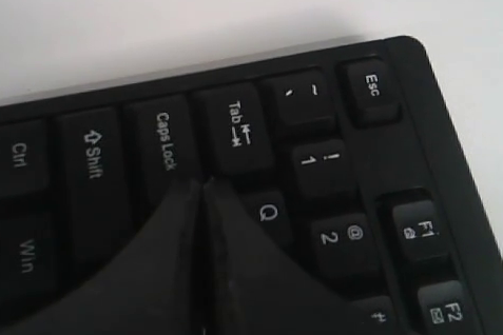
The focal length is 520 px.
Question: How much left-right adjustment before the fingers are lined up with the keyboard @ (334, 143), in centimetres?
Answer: About 3.4 centimetres right, I think.

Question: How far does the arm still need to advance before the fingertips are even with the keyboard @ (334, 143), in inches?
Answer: 0.8 inches ahead.

